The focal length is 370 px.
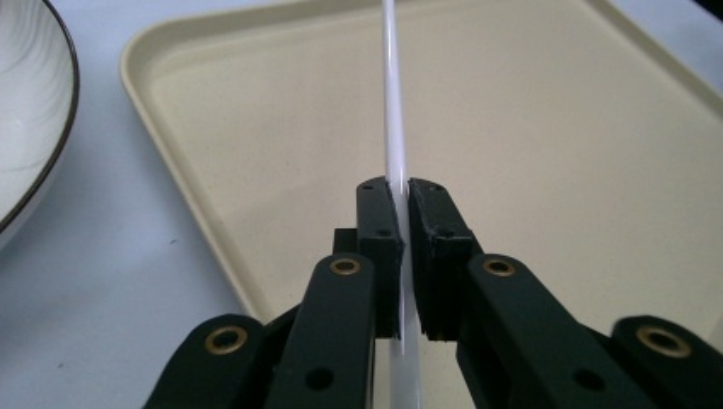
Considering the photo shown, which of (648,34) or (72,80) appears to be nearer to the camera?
(72,80)

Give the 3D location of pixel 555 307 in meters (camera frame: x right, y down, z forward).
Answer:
(0.032, 0.017, 0.061)

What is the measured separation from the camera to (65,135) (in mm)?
109

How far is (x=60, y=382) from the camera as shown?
0.350ft

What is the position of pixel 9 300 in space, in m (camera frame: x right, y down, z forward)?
(-0.108, 0.029, 0.113)

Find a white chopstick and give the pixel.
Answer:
(393, 128)

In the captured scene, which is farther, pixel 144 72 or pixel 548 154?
pixel 548 154

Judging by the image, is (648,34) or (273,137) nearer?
(273,137)

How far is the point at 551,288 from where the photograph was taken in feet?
0.555

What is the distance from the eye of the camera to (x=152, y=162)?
146 mm

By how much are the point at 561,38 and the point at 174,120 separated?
28.2 cm

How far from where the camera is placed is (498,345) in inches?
2.33

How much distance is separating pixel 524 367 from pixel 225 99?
0.160 meters

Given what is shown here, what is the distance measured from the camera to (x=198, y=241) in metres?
0.136

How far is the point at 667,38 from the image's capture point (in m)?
0.347

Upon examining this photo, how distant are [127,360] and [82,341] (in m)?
0.015

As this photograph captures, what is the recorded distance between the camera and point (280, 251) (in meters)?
0.141

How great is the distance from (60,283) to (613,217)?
0.252m
